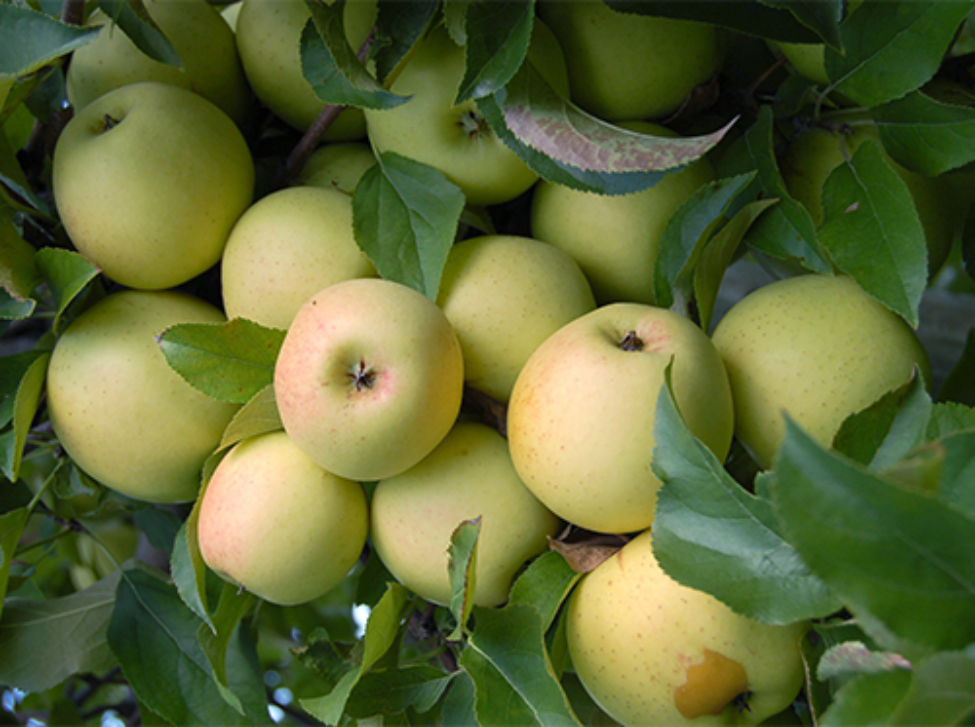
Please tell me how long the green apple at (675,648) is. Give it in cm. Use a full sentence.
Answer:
The actual length of the green apple at (675,648) is close to 7.3 cm.
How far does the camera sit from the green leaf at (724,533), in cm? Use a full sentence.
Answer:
Along the camera's viewing axis, the green leaf at (724,533) is 33.3 cm out.
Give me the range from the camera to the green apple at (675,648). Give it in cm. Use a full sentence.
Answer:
In camera coordinates, the green apple at (675,648) has a depth of 36.2 cm.
